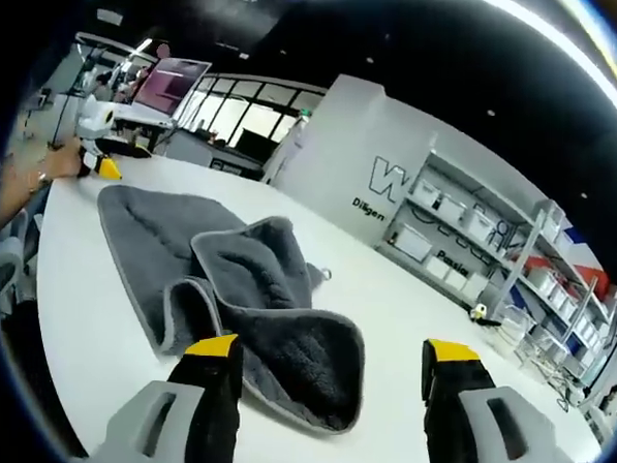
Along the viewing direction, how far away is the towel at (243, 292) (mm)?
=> 219 mm
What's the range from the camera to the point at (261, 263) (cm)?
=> 27.1 cm
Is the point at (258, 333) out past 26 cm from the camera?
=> no
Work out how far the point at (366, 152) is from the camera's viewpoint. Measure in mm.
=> 2745 mm
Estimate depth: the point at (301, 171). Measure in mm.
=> 3013 mm
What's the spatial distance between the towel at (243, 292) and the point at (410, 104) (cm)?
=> 330.4 cm
